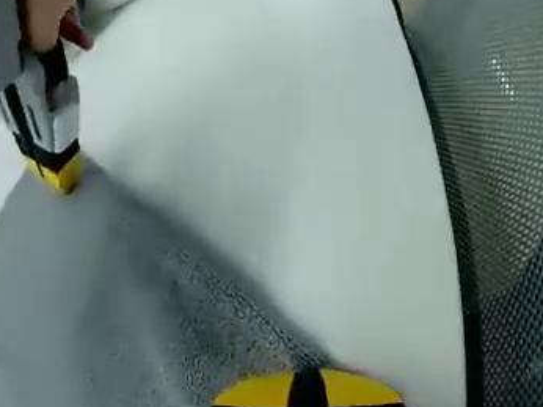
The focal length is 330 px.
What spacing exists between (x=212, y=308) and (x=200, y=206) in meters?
0.06

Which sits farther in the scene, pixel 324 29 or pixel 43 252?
pixel 324 29

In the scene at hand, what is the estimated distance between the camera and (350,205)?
0.15m

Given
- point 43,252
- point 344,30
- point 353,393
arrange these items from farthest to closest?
1. point 344,30
2. point 43,252
3. point 353,393

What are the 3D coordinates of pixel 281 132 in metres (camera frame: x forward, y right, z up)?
(0.191, 0.005, 0.041)

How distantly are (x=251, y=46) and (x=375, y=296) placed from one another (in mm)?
220

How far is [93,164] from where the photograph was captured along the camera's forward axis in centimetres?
23.0

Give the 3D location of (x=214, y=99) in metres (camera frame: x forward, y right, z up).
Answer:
(0.227, -0.042, 0.073)

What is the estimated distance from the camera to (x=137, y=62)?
1.019 ft

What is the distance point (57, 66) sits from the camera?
5.31 inches

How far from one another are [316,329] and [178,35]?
32.2cm

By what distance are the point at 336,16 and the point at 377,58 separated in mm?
79

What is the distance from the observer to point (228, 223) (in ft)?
0.55

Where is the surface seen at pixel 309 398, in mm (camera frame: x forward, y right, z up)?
(103, 12, -69)

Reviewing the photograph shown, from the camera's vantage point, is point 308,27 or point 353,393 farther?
point 308,27

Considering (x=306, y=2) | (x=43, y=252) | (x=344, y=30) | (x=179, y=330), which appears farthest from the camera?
(x=306, y=2)

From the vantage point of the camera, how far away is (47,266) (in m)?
0.16

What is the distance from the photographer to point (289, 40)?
24.7 centimetres

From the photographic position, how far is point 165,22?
0.35m

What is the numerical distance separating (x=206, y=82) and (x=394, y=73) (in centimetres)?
13.9

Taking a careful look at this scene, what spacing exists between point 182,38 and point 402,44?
0.22 m

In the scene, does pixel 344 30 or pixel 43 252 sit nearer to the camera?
pixel 43 252

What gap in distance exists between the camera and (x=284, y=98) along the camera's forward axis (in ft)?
0.68
